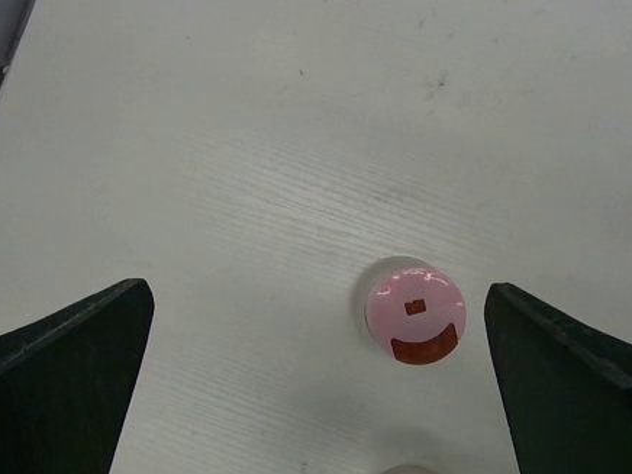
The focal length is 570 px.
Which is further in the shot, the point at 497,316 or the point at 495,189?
the point at 495,189

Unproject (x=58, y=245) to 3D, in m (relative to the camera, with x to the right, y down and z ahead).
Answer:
(-0.172, 0.006, 0.385)

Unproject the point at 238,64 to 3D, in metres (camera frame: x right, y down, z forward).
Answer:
(-0.053, -0.118, 0.388)

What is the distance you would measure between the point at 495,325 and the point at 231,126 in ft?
0.92

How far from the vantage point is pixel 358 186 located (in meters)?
0.38

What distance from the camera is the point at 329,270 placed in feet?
1.23

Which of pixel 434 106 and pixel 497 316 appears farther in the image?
pixel 434 106

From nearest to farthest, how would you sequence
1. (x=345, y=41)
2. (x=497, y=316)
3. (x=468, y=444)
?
(x=497, y=316)
(x=468, y=444)
(x=345, y=41)

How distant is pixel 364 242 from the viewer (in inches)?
14.73

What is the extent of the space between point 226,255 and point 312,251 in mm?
57

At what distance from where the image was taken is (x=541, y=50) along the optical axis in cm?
37.7

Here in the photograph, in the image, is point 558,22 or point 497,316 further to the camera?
point 558,22

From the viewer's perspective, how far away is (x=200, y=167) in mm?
384

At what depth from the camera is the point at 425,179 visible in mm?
375

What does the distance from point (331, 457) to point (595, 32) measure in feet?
1.10

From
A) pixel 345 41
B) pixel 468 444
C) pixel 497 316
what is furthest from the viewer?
pixel 345 41

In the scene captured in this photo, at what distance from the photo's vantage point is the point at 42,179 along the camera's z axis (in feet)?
1.28

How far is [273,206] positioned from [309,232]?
0.098 ft

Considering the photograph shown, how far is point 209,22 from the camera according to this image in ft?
1.28

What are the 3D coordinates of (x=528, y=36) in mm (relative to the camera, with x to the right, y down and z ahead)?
(145, -137, 378)

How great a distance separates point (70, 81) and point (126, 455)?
254 mm

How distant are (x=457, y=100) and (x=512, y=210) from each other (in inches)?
3.26

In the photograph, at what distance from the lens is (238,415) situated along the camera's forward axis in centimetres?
37.1
